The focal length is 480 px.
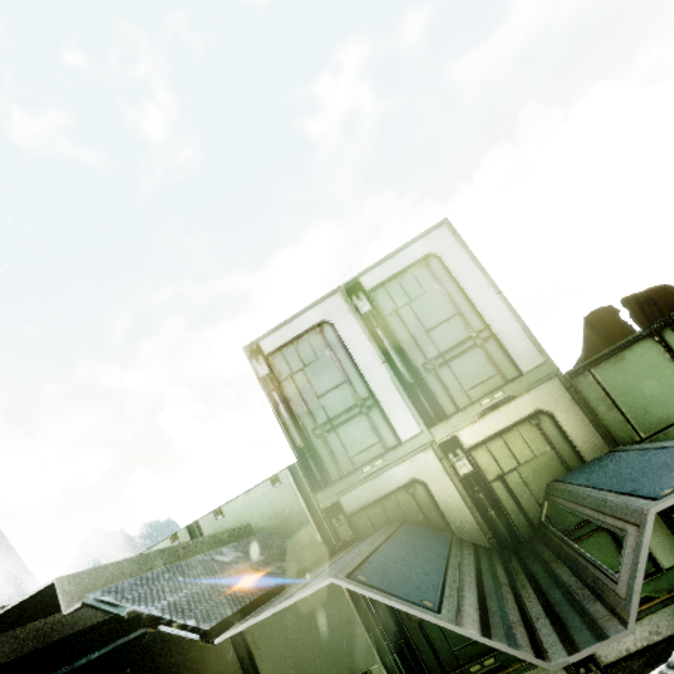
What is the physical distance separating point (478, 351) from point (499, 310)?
624 mm

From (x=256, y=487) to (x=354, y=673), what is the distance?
2.65m

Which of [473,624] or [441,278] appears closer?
[473,624]

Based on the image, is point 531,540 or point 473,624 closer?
point 473,624

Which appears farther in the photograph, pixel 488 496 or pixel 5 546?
pixel 5 546

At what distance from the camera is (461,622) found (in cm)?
276

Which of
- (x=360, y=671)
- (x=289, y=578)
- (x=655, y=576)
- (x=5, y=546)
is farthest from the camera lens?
(x=5, y=546)

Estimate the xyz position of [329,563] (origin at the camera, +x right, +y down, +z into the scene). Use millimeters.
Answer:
(-78, 2253, 4610)

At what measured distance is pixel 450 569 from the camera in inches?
159

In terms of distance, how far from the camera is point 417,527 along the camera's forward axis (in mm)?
5751

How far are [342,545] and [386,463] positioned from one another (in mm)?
1227

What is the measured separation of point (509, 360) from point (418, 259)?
190cm

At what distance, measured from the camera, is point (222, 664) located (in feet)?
20.3

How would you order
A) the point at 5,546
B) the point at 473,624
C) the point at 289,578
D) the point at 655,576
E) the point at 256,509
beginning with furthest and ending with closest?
the point at 5,546, the point at 256,509, the point at 655,576, the point at 289,578, the point at 473,624

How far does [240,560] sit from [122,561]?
47.8 inches

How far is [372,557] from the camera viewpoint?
369 centimetres

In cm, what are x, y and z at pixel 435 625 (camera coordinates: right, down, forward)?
(120, 356, 574)

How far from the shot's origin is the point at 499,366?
20.8 ft

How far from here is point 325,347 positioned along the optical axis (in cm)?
701

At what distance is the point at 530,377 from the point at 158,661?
6455 mm

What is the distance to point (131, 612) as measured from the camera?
3.21 metres

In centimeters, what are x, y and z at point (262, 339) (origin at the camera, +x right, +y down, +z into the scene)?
(-115, 7, 727)

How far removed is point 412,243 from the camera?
7050 mm
